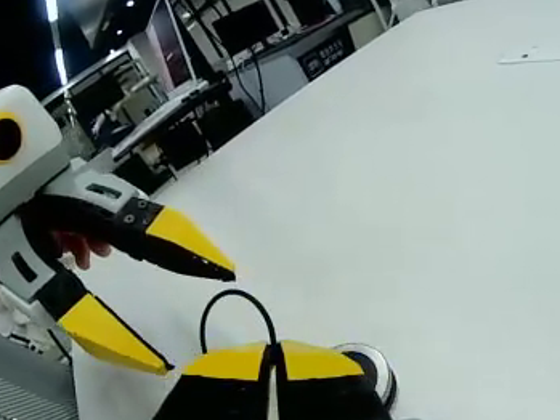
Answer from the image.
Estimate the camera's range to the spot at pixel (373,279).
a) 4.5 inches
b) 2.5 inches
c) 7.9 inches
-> c) 7.9 inches
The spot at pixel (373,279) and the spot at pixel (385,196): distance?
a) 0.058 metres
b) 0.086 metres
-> b) 0.086 metres
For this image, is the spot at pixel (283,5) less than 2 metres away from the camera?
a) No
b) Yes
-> a) No
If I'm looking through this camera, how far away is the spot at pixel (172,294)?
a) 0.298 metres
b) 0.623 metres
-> a) 0.298 metres
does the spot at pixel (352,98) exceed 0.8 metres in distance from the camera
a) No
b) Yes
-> a) No
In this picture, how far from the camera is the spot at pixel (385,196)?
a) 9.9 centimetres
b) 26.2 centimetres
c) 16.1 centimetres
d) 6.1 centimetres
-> b) 26.2 centimetres
